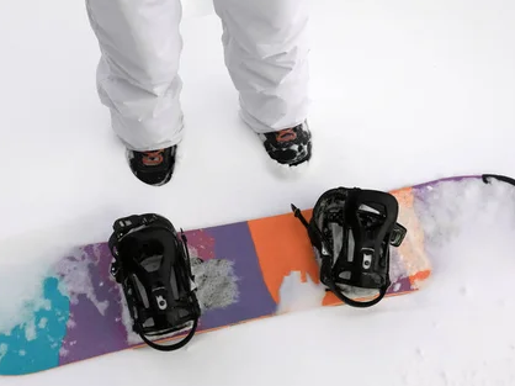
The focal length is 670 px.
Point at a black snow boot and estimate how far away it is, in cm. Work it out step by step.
Location: (288, 144)
Endpoints: (264, 144), (309, 144)
Span in pixels = 309 - 264 = 45 px
Actual span ≈ 11.7 cm
Distance from the camera = focal length * actual span / span in pixels = 670 * 11.7 / 45 = 174.2 cm
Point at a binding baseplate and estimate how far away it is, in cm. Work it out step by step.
Location: (155, 278)
Endpoints: (136, 215), (176, 348)
Span in pixels = sqrt((176 - 136)^2 + (348 - 215)^2) = 139 px
Actual span ≈ 31.4 cm
Distance from the camera = focal length * actual span / span in pixels = 670 * 31.4 / 139 = 151.4 cm
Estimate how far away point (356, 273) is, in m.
1.54
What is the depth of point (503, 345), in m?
1.62
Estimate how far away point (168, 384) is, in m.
1.56
